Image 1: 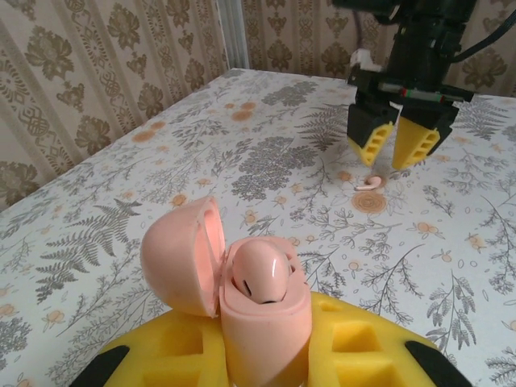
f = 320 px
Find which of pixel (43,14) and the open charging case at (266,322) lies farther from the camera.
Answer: Pixel (43,14) sits farther back.
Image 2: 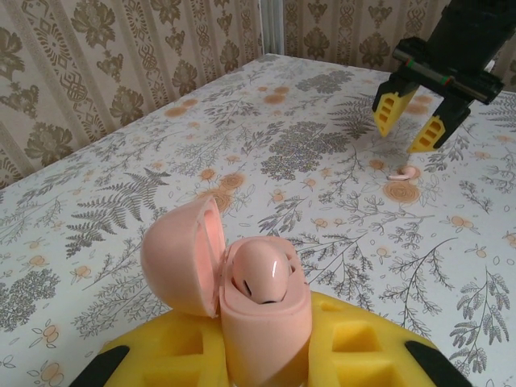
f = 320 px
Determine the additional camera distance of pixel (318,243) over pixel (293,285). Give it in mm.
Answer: 245 millimeters behind.
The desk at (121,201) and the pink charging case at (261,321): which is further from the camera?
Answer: That's the desk.
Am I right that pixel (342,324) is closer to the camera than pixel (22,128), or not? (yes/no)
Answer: Yes.
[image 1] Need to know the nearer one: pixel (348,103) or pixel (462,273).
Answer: The nearer one is pixel (462,273).
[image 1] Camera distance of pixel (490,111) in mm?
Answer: Its depth is about 495 millimeters.
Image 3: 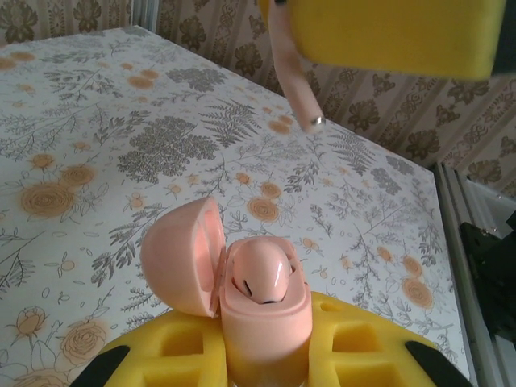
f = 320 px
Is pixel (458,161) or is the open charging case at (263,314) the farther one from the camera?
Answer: pixel (458,161)
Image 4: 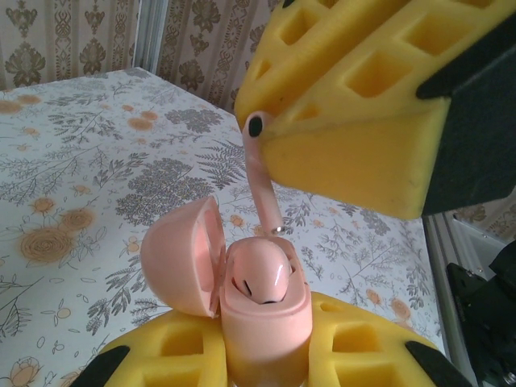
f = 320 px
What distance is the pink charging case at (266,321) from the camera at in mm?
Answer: 60 millimeters or so.
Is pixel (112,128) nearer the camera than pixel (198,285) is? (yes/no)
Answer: No.
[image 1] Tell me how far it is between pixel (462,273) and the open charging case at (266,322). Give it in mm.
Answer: Around 299 millimeters, point to point.
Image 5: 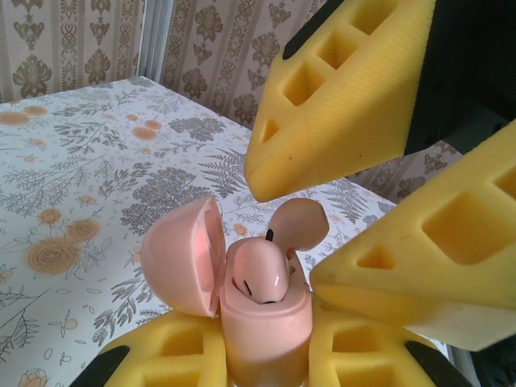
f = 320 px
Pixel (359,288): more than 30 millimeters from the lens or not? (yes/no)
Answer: Yes.
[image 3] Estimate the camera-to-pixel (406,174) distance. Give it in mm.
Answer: 579 millimeters from the camera.
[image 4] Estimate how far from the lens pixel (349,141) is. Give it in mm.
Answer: 61 millimeters or so.
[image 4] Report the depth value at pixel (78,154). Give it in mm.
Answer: 415 millimeters from the camera.
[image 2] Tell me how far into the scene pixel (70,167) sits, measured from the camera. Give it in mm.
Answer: 457 millimeters, roughly.
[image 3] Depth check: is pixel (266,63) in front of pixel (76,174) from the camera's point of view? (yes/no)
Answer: No.
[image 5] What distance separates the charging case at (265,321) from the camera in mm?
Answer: About 60 millimeters from the camera.
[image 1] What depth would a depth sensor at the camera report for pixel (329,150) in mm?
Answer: I'd estimate 466 millimeters.
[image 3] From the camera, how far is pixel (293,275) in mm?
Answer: Somewhere near 74 millimeters.
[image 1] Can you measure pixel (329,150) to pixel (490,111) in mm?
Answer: It's about 275 millimeters.
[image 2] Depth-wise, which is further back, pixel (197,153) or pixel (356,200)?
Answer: Pixel (197,153) is the farther one.
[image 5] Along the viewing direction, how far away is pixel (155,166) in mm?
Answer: The camera is 474 millimeters from pixel (155,166).
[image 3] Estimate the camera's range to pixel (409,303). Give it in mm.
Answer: Depth: 344 millimeters.
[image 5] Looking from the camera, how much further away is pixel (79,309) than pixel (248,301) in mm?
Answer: Approximately 207 millimeters.
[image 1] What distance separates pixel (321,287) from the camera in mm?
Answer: Somewhere near 295 millimeters.
